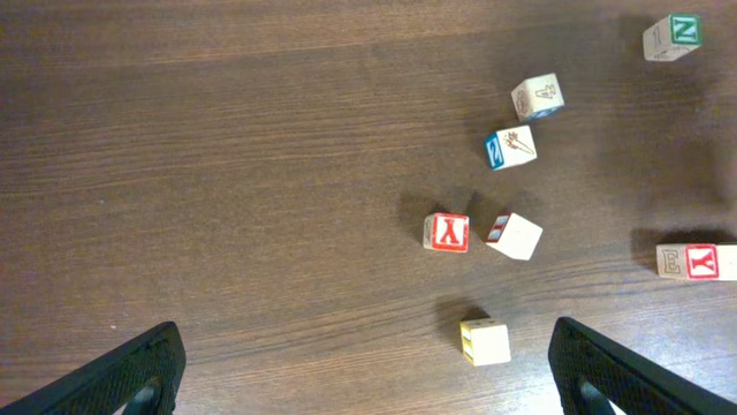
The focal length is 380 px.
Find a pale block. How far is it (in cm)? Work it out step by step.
Position in the image: (510, 143)
Edges: (488, 153), (533, 141)
Span in pixels = √((533 − 488)² + (153 − 141)²) = 47 px
Real span ≈ 3.9 cm
Distance from the camera = focal length × real span ÷ span in pixels = 380 × 3.9 ÷ 47 = 31.5 cm
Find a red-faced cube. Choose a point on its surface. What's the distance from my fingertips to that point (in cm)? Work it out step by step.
Where the fingertips would meet: at (365, 340), depth ≈ 9.5 cm
Red-faced cube: at (446, 226), depth ≈ 31.2 cm
Ahead = object depth − fingertip depth = 31.2 − 9.5 = 21.7 cm
Right of the fingertips ≈ 6.5 cm
Down from the fingertips ≈ -1.9 cm
Distance = √(ahead² + right² + down²) = √(21.7² + 6.5² + (-1.9)²) = 22.7 cm
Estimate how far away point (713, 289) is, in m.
0.36
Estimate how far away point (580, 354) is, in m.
0.08
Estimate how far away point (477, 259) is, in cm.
34.3
